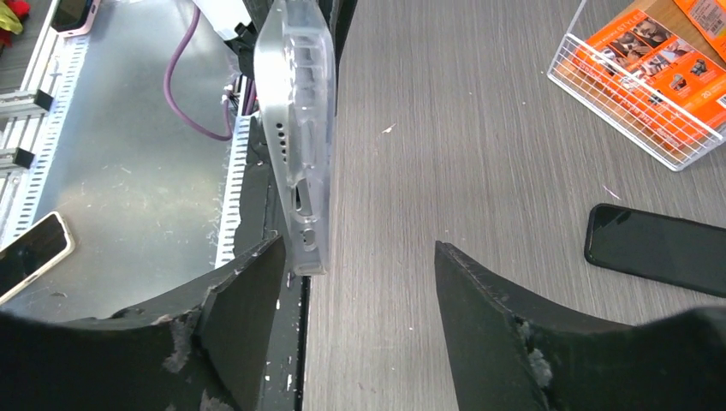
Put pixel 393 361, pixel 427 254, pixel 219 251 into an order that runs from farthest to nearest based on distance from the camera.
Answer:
pixel 219 251 > pixel 427 254 > pixel 393 361

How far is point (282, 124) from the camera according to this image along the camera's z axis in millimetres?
89

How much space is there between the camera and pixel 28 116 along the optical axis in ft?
2.179

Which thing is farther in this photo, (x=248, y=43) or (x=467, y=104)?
(x=467, y=104)

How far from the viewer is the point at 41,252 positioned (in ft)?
1.818

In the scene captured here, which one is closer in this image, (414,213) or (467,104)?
(414,213)

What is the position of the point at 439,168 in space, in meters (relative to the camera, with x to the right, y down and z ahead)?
(0.100, -0.052, 0.498)

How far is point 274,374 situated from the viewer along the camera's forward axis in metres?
0.451

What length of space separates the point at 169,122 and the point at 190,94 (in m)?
0.057

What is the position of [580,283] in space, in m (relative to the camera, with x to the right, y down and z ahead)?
(0.247, 0.088, 0.422)

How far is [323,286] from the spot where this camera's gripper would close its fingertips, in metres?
0.341

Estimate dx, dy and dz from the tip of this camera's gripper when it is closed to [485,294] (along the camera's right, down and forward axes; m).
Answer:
(0.032, 0.004, -0.060)

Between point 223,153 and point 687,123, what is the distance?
23.12 inches

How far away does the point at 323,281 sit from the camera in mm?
478

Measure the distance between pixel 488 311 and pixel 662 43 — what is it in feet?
1.825

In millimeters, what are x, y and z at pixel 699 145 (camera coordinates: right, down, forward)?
(368, -67, 404)

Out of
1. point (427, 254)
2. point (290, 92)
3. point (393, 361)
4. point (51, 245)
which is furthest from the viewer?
point (51, 245)

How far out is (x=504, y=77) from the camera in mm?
523

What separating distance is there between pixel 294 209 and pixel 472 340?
0.186 ft

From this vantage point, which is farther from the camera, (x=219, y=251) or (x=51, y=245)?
(x=51, y=245)

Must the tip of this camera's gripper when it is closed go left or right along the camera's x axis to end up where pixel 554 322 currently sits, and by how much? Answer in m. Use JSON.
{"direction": "right", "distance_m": 0.038}

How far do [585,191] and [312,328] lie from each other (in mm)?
377

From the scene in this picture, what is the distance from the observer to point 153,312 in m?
0.075

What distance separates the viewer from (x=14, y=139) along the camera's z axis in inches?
25.73

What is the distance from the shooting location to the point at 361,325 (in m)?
0.451

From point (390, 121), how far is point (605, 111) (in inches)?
11.05

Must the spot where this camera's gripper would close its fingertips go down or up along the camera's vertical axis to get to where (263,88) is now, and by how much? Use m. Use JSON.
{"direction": "up", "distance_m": 0.045}
